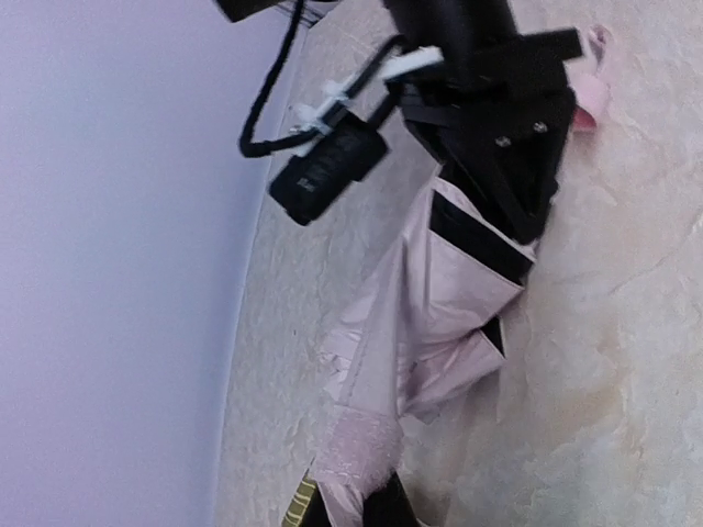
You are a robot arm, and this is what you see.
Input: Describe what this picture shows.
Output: A black mechanical gripper with a cable is seen up close with pale pink fabric-like material bunched against it, over a mottled beige surface beside a plain lavender-grey area.
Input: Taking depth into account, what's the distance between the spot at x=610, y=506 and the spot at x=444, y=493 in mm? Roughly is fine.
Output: 114 mm
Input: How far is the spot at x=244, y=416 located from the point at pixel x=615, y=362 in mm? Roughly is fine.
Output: 451 mm
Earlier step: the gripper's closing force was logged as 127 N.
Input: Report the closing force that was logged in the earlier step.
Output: The logged closing force was 127 N.
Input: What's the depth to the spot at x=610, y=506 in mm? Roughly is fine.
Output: 142 mm
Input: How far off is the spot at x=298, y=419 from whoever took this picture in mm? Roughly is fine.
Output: 378 mm
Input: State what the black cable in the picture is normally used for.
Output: A cable like this normally carries electrical power or signals.
